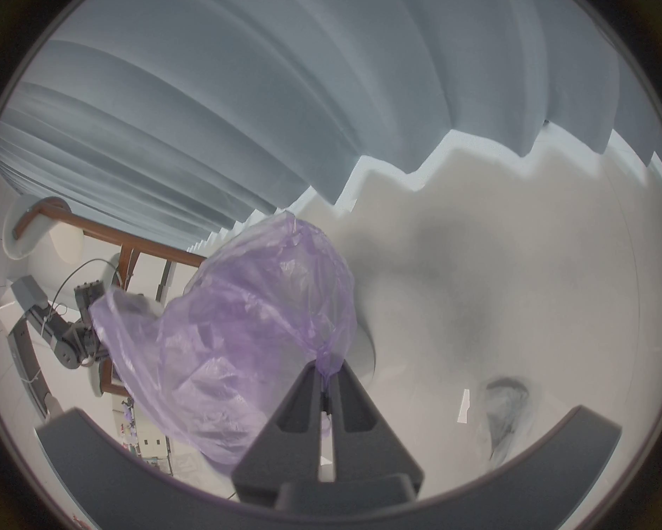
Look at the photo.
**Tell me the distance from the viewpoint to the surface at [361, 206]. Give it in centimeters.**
About 37.6 cm.

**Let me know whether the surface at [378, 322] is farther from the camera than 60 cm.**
No.

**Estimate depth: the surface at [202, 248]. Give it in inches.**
About 42.3 in.

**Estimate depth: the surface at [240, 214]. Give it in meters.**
About 0.638 m.

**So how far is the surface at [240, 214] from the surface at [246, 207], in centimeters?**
About 3.8 cm.

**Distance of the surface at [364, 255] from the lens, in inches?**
About 13.5 in.

